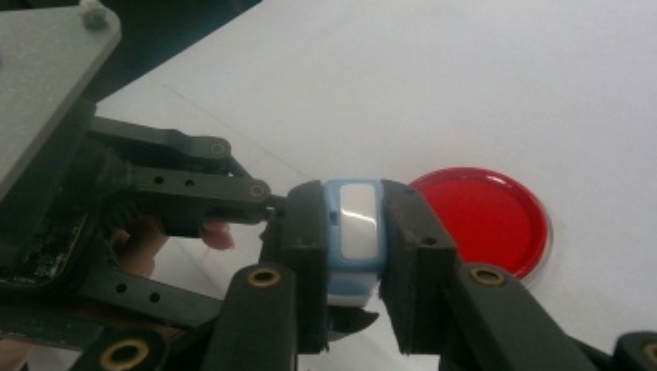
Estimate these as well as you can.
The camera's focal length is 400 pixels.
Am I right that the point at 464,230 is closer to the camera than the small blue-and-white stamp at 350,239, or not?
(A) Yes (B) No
B
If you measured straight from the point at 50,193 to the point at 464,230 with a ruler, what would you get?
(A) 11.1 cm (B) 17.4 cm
B
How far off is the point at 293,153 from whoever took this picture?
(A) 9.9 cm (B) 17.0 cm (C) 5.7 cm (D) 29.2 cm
D
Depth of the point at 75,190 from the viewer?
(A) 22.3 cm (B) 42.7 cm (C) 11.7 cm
C
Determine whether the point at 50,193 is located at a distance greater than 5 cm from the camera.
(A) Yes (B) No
A
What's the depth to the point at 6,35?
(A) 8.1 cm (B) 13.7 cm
A
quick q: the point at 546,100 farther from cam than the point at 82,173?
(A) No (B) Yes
B
